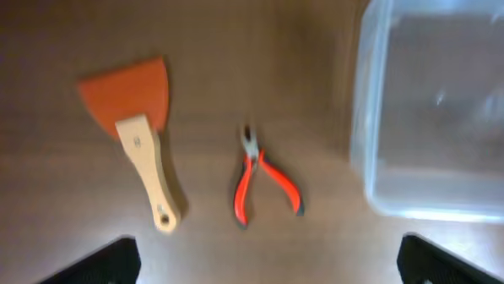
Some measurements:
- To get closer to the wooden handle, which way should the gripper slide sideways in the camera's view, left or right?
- Left
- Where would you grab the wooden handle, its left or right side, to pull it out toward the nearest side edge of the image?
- Left
